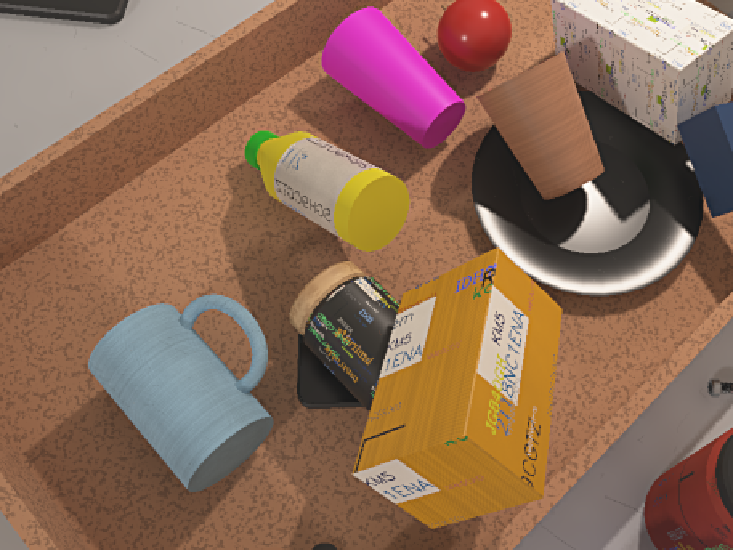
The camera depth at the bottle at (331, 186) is fifty-seven centimetres.
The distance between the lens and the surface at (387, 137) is sixty-eight centimetres.
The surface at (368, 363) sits fifty-four centimetres from the camera.
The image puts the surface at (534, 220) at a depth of sixty-four centimetres.
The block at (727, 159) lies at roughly fifty-eight centimetres from the camera.
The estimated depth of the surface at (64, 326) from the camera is sixty-three centimetres.
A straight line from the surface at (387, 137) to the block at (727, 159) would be twenty-six centimetres long.
